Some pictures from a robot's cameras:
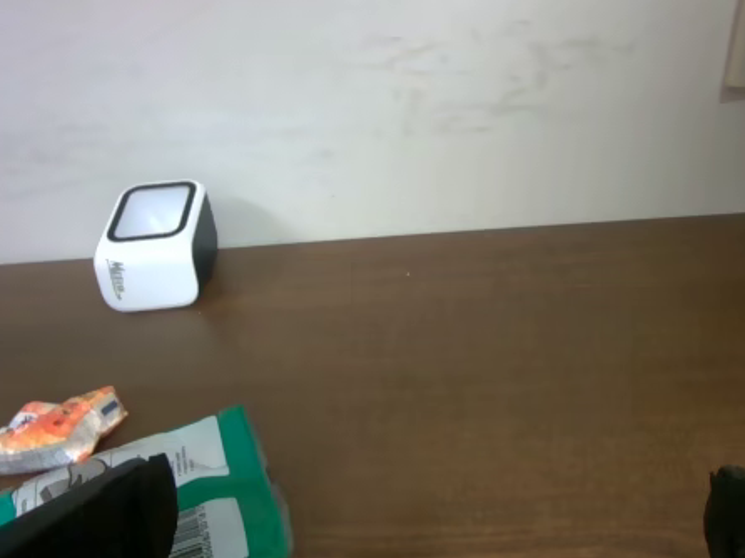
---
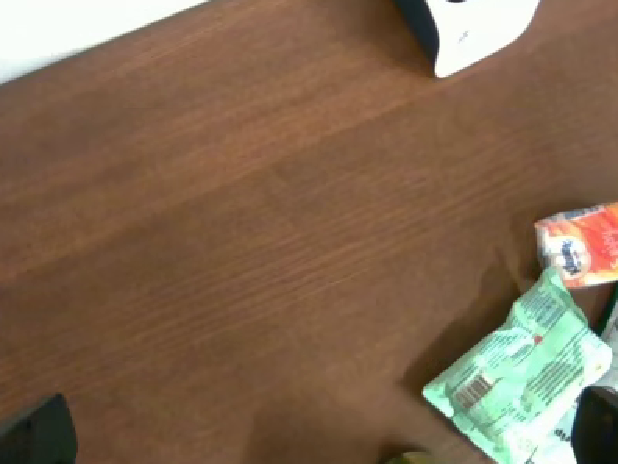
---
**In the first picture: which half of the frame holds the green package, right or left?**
left

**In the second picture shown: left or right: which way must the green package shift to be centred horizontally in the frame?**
left

